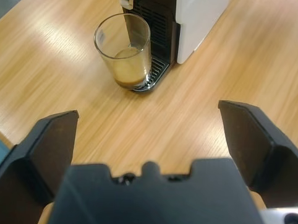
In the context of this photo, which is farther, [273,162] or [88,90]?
[88,90]

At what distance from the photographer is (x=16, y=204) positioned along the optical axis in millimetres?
66

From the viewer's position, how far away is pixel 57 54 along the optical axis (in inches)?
14.52

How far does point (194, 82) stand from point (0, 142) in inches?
13.65

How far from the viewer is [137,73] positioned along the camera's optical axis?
10.60 inches

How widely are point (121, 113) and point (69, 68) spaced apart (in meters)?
0.141

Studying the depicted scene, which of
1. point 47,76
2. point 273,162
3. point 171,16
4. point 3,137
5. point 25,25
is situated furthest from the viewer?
point 25,25

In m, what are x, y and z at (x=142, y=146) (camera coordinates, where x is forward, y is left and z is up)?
(0.289, 0.009, -0.055)

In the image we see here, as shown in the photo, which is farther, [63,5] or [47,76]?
[63,5]

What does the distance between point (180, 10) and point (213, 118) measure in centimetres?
16.4

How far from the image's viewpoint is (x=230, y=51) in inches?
13.55

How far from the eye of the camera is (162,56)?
308 millimetres

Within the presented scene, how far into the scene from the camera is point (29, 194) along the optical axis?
0.243ft

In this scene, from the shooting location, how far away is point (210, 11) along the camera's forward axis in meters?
0.305

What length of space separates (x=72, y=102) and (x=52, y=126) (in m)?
0.254

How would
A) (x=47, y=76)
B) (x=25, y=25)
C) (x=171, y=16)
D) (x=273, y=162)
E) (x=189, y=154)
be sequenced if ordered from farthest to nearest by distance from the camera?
(x=25, y=25)
(x=47, y=76)
(x=189, y=154)
(x=171, y=16)
(x=273, y=162)

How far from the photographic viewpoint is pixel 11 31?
400 mm

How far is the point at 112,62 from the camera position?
238 mm

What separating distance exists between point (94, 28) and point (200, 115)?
0.277 meters

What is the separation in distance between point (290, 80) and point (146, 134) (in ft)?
0.847

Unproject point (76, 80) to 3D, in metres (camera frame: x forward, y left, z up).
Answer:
(0.344, 0.136, 0.058)

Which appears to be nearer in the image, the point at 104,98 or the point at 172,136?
the point at 172,136

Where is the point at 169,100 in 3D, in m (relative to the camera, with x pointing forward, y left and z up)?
(0.317, -0.034, 0.020)
